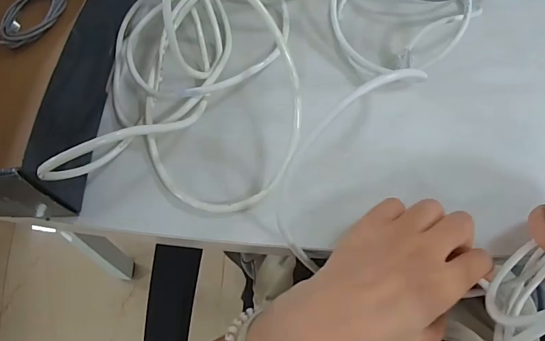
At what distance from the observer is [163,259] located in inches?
17.39

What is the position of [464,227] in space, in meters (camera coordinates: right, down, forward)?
(0.111, 0.034, 0.226)

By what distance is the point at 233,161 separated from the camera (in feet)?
1.011

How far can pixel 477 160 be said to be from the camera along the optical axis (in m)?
0.277

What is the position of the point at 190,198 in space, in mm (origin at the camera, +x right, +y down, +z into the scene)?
(-60, 20, 300)

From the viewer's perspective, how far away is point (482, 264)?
21.9 cm

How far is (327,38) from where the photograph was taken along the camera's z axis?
34.6 cm

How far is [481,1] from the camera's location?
1.144 feet

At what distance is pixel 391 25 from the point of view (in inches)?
13.45

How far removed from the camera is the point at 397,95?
1.005ft

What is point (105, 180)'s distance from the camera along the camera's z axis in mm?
325
